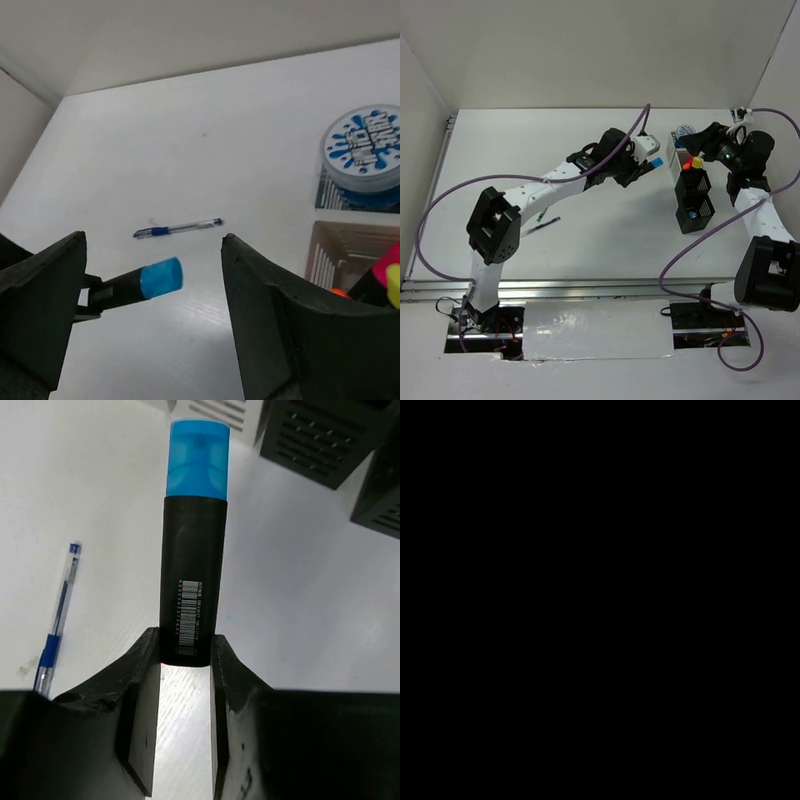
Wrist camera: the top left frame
| the round blue-white tape roll near <372, 150> separation from fingertips | 17.6 cm. |
